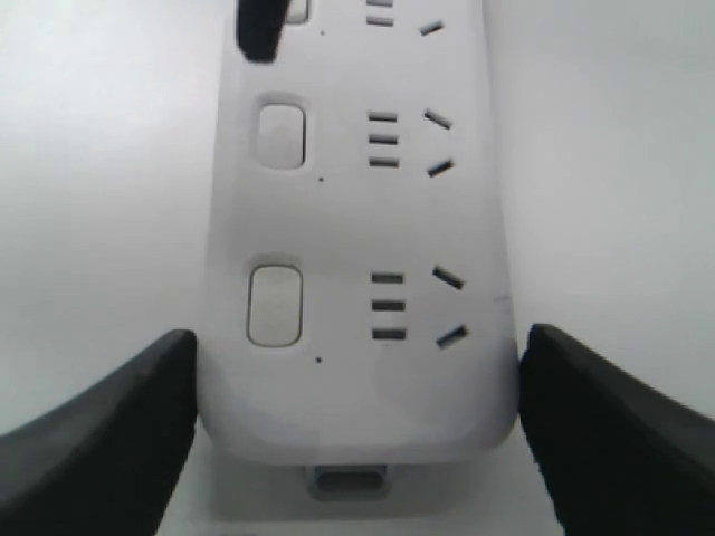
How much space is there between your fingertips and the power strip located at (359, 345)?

I estimate 1 centimeter.

